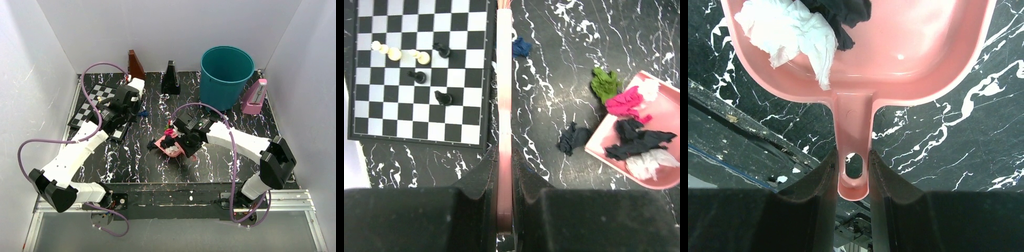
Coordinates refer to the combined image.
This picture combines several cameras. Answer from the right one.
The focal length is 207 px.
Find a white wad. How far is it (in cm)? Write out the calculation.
Position in the image: (788, 27)
Opposite edges: (738, 13), (833, 54)
Span in pixels = √((833 - 738)² + (54 - 13)²) = 103 px
Real span ≈ 5.7 cm
Depth = focal length · real span / span in pixels = 207 · 5.7 / 103 = 11.5 cm
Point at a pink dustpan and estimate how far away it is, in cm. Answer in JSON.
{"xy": [924, 42], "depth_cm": 13.5}
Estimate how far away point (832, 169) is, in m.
0.105
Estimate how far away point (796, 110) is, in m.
0.226
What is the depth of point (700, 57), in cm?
19.8
